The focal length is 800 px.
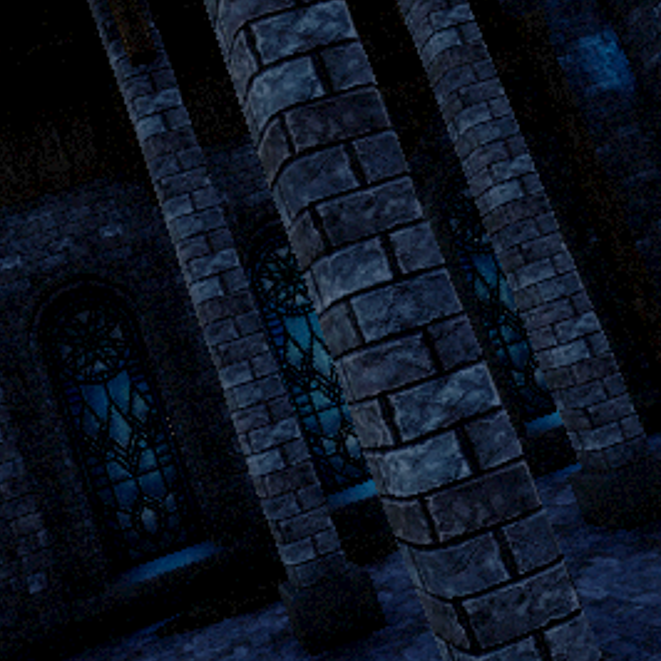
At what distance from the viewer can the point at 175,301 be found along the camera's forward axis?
35.2ft

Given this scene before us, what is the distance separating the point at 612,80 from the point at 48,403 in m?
9.62

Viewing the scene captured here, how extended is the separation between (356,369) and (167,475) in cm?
805

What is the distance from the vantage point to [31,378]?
9.86m

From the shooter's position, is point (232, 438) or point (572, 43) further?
point (572, 43)

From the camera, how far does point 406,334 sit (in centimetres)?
322

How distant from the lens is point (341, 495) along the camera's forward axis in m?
11.0

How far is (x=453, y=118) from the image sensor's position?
322 inches

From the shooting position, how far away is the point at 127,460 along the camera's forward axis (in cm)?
1064

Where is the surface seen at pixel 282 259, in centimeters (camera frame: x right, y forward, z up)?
(-76, 1159, 104)

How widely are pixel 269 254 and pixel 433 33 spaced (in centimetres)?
437

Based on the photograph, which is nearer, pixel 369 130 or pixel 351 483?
pixel 369 130

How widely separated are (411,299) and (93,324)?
8416mm

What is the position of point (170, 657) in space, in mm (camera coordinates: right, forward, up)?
(-1701, 8127, -3405)

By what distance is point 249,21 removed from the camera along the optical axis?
3300 mm

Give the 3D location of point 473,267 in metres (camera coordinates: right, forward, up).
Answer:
(2.03, 12.24, 0.95)

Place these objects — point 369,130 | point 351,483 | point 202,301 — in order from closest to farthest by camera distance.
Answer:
point 369,130, point 202,301, point 351,483

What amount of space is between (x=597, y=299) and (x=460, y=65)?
5005 millimetres

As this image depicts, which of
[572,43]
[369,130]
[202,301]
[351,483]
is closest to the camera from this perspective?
[369,130]

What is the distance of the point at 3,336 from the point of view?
1013cm

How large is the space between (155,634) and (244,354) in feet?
14.3

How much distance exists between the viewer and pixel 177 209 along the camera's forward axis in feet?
23.5

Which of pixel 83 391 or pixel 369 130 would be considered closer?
pixel 369 130
